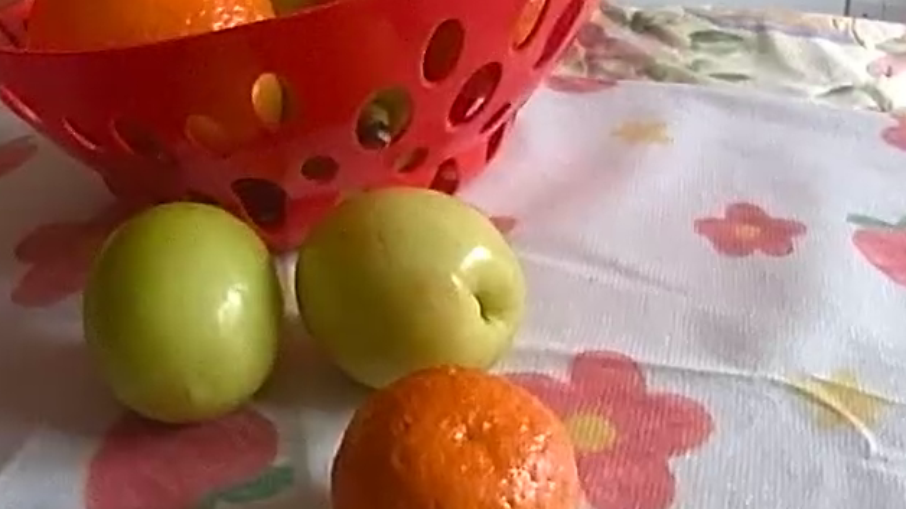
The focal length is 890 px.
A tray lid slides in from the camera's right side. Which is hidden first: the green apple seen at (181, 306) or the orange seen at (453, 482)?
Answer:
The orange.
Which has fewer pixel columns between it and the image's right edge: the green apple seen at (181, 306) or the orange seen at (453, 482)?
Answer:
The orange.
